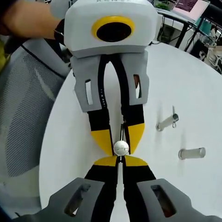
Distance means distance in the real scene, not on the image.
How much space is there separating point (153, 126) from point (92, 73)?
155 millimetres

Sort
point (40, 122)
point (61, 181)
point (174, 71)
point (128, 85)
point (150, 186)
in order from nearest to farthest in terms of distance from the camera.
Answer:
point (150, 186) → point (128, 85) → point (61, 181) → point (40, 122) → point (174, 71)

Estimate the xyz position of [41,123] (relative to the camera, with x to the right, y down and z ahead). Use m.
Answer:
(-0.179, 0.031, 0.204)

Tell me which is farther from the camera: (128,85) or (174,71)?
(174,71)

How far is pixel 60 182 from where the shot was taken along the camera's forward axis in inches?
5.47

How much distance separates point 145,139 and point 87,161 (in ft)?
0.380

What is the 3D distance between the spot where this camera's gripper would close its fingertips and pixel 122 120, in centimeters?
8.1

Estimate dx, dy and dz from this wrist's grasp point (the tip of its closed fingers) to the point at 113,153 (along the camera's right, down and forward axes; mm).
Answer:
(-11, -12, -10)

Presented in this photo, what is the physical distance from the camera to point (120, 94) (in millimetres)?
215

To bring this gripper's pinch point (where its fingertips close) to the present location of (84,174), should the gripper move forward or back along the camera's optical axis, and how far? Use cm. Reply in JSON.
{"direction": "forward", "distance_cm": 2.6}

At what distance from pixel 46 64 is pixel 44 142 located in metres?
0.184

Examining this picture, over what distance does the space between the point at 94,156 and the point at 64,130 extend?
0.261 feet

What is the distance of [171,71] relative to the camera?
25.3cm

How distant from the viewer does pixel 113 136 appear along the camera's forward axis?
0.179m

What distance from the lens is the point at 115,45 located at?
0.070 m

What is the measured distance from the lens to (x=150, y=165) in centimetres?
15.3

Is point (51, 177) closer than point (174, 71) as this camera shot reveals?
Yes

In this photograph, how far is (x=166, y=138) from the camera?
0.568 ft

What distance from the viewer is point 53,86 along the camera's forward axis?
0.223 meters

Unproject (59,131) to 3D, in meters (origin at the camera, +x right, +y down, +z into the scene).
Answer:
(-0.107, 0.041, 0.183)

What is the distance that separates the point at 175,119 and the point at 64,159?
20.8 cm

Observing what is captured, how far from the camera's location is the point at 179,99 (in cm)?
21.1

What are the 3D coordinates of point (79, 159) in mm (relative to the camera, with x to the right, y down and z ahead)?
(-60, 89, 161)

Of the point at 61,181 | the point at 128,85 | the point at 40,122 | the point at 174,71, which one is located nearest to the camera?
the point at 128,85

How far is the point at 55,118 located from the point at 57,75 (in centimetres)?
11.9

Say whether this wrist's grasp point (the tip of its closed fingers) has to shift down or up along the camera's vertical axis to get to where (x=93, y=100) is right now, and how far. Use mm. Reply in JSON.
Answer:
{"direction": "up", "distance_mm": 75}

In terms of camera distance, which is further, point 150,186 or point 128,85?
point 128,85
